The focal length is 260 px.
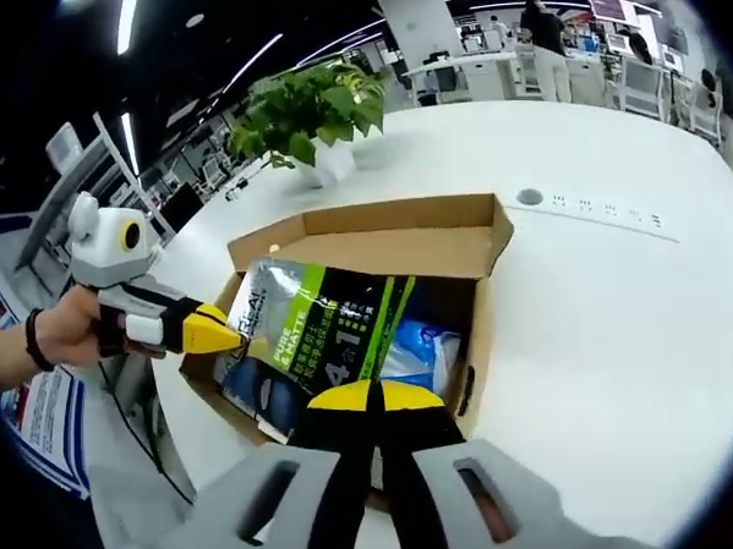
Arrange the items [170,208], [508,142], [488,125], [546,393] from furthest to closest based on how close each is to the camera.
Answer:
1. [170,208]
2. [488,125]
3. [508,142]
4. [546,393]

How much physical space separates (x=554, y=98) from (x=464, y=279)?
2.59 m

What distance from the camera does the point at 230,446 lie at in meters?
0.24

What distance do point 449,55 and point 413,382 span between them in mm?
5514

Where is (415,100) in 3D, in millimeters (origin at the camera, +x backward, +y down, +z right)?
(-3549, -2902, 794)

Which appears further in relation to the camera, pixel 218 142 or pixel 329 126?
pixel 218 142

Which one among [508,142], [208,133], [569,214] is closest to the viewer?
[569,214]

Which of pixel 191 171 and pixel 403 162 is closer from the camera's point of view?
pixel 403 162

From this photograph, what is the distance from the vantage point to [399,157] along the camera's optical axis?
55.4cm

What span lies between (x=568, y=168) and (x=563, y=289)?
258 mm

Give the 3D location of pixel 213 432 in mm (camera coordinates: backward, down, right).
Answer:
(-259, 217, -211)

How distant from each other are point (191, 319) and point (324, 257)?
0.547ft

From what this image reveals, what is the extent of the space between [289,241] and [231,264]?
25.3cm

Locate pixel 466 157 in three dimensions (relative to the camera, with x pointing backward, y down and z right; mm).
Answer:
(-441, -230, 195)

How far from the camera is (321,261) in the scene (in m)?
0.28

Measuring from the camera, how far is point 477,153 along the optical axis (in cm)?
43.6

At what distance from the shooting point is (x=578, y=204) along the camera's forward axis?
256mm

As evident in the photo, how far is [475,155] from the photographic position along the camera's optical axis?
17.07 inches

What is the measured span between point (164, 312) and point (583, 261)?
15.77 inches

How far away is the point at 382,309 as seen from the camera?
0.473 feet

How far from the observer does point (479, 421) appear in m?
0.17

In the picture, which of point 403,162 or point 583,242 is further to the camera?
point 403,162

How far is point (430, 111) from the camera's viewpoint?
738 mm
